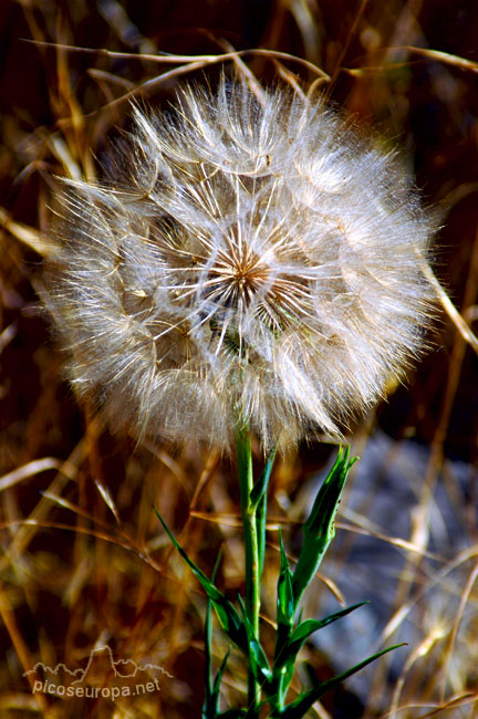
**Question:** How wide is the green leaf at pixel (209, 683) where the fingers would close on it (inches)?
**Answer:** 0.2

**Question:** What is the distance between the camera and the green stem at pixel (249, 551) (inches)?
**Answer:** 7.8

